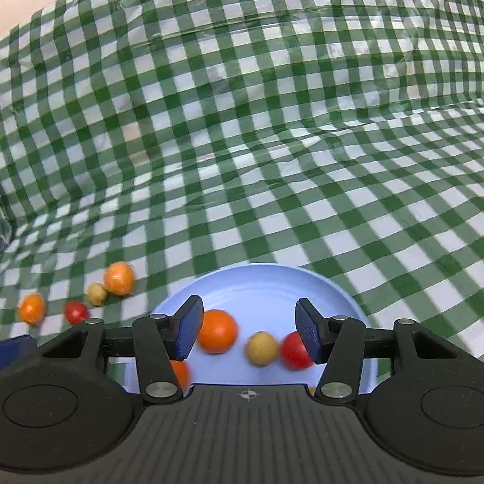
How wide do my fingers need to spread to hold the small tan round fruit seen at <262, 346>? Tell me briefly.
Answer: I'd estimate 2.7 centimetres.
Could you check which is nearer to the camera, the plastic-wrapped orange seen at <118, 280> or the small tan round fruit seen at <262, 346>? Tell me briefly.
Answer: The small tan round fruit is nearer.
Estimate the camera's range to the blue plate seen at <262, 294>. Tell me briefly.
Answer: Somewhere near 28.3 centimetres.
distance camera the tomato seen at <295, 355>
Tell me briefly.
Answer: Roughly 21.2 centimetres from the viewpoint.
